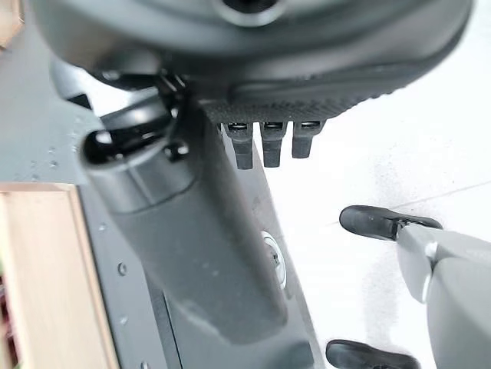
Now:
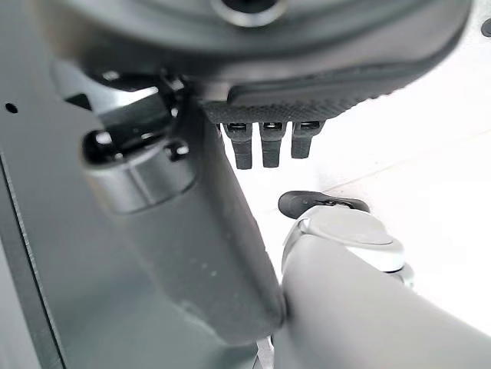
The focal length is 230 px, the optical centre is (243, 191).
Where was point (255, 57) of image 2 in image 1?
on the gripper
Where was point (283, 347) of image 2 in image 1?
out of view
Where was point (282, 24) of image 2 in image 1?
on the gripper
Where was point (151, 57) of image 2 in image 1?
on the gripper
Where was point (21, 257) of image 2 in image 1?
hidden
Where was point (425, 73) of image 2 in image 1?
on the gripper
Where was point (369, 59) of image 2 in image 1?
on the gripper
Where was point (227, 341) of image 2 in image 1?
on the gripper
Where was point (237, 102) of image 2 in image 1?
on the gripper
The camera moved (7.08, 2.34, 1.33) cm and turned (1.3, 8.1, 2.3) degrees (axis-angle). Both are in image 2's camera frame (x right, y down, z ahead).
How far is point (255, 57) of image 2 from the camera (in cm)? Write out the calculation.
Match in image 1: it moves with the camera, so can't triangulate
Depth by eye ≈ 4.9 cm
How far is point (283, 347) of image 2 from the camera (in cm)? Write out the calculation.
Match in image 1: out of view, so can't triangulate
Depth by eye ≈ 10.9 cm
